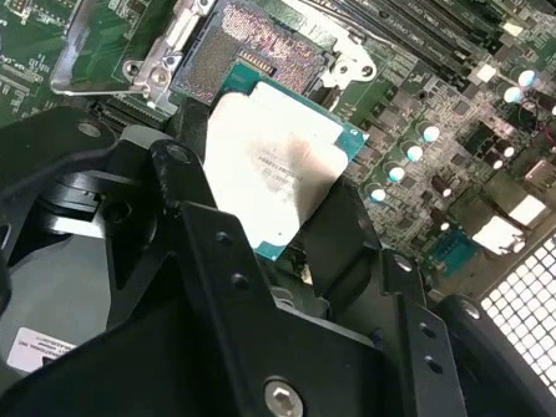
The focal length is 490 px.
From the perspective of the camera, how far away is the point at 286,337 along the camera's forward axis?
7.3 cm

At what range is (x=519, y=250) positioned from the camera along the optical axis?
26.8 cm

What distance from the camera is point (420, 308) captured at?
0.10 meters

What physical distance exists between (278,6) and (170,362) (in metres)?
0.18

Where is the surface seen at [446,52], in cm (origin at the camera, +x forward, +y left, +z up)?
(23.4, -7.8, 7.3)

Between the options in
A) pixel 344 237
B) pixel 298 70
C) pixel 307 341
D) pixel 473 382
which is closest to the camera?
pixel 307 341

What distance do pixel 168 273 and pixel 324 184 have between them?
0.235ft

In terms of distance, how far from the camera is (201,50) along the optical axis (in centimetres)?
21.8

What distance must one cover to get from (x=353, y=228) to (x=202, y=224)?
58 mm

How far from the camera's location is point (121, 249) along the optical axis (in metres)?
0.10

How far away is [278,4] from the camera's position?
214 millimetres

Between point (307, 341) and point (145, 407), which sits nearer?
point (145, 407)

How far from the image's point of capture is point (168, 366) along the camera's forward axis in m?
0.07

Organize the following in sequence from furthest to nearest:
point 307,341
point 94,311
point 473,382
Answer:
point 94,311 → point 473,382 → point 307,341

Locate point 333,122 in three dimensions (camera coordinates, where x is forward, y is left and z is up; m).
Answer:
(0.141, -0.016, 0.024)

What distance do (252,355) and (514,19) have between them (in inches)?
8.17

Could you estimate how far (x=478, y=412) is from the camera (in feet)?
0.34

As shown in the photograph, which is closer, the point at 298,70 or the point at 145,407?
the point at 145,407

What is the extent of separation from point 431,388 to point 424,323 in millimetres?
18

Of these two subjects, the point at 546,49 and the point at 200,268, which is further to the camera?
the point at 546,49

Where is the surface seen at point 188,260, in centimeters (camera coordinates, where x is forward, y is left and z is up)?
(8.0, 1.5, -0.9)

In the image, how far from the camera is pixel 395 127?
0.836 ft

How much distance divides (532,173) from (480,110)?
0.04 meters
